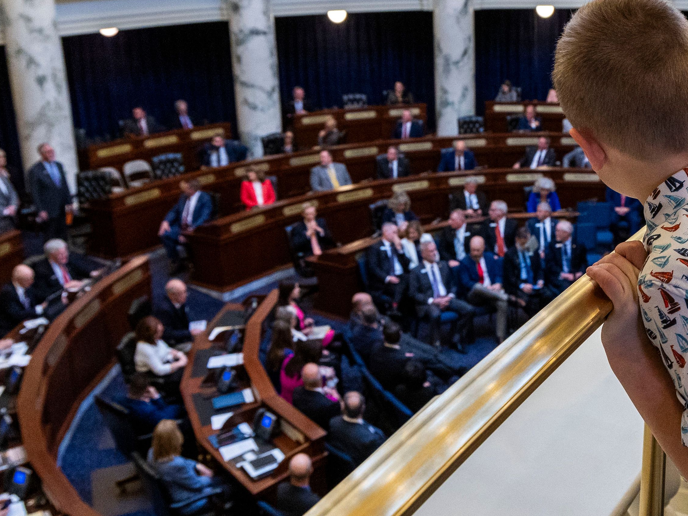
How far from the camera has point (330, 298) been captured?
10247mm

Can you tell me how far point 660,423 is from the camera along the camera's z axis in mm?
1075

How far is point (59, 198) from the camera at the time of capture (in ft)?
37.3

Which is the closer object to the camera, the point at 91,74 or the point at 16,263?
the point at 16,263

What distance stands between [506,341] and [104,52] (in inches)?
648

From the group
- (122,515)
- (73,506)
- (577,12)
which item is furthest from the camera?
(122,515)

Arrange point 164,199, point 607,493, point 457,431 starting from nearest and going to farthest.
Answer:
point 457,431, point 607,493, point 164,199

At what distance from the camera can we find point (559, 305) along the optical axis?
1.12 metres

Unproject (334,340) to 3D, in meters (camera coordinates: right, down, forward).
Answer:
(-0.08, 0.71, 8.48)

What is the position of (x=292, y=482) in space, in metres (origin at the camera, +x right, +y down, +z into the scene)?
(-0.30, 1.33, 5.91)

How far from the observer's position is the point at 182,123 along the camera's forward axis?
1489 cm

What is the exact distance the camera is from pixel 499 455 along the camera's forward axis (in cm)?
165

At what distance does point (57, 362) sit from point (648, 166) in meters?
7.38

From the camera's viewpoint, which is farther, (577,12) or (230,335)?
(230,335)

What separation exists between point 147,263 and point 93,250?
237 centimetres

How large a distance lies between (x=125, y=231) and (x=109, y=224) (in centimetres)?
21

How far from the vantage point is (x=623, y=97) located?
3.48ft

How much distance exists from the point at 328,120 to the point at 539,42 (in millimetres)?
6180

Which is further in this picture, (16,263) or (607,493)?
(16,263)

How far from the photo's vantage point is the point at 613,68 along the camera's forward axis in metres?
1.06

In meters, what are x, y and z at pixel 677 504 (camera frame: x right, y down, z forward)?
(0.65, 0.48, 1.88)

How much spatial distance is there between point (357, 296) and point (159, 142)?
7067mm

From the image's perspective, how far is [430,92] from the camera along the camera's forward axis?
19.4 m
